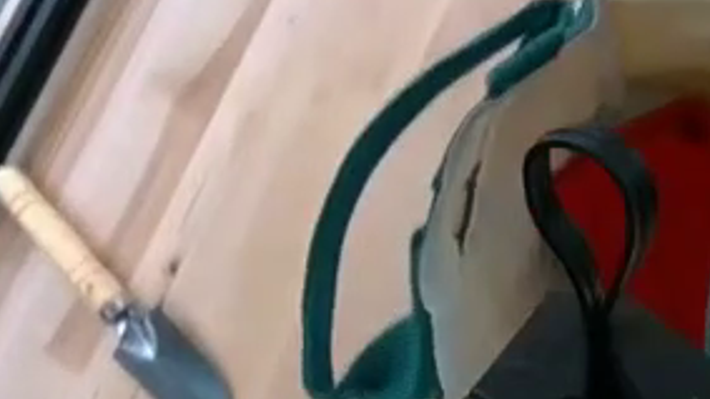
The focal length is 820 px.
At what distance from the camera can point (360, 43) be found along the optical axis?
0.416 metres

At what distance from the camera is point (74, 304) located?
17.05 inches

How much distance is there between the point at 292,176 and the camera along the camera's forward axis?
41.3cm

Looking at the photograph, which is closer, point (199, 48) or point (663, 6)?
point (663, 6)

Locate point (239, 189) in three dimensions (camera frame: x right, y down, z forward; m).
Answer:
(-0.055, -0.005, 0.420)

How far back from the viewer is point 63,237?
16.87 inches

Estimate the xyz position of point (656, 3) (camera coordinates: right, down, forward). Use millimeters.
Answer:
(101, -66, 261)

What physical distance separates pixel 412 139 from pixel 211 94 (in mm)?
108

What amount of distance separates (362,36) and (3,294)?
22.2 centimetres

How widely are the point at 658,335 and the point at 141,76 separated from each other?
15.58 inches

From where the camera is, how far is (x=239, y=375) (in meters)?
0.402

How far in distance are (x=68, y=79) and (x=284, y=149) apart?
0.415ft

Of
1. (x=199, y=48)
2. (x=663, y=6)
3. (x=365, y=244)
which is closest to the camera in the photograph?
(x=663, y=6)

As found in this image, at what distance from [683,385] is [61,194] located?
41.5 cm

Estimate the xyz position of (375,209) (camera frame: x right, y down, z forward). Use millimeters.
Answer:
(11, 5, 397)

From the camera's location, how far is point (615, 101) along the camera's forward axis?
317 millimetres

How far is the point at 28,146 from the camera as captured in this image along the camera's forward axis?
1.502ft

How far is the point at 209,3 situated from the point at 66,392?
20.7cm

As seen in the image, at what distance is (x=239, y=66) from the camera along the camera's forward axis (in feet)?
1.419

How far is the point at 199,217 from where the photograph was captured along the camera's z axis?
423 millimetres

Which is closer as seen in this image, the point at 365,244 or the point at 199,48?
the point at 365,244

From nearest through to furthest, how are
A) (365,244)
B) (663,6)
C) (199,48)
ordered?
(663,6) → (365,244) → (199,48)

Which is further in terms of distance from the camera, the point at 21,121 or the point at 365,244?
the point at 21,121
